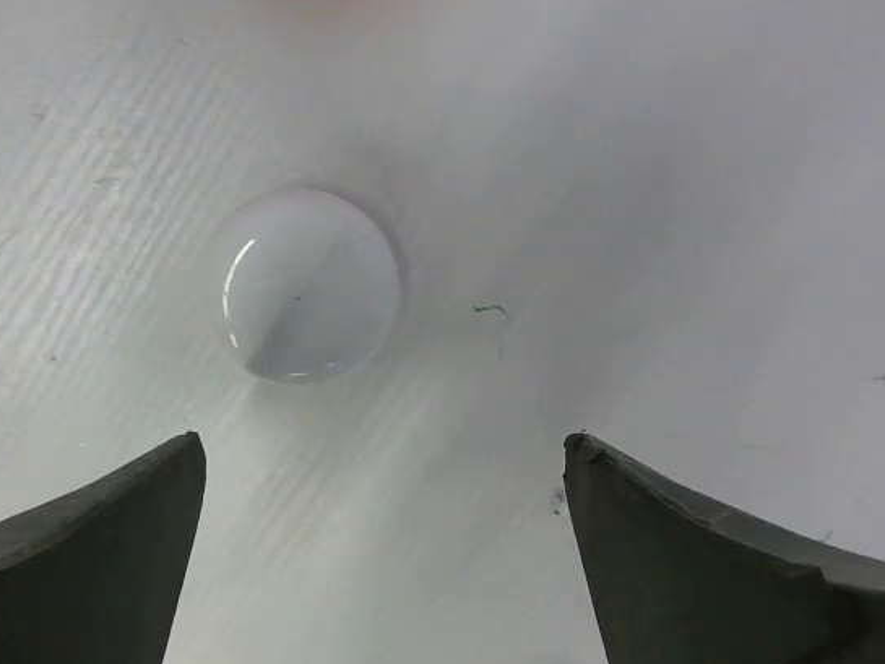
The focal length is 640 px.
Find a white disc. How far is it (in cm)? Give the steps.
Position in the image: (310, 288)
Opposite edges: (304, 189), (317, 379)
Span in pixels = √((317 - 304)² + (379 - 189)²) = 190 px
Physical span ≈ 5.1 cm
Distance from the camera = focal length × physical span / span in pixels = 640 × 5.1 / 190 = 17.2 cm
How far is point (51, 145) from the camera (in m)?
0.154
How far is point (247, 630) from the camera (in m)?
0.200
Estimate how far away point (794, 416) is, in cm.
19.3
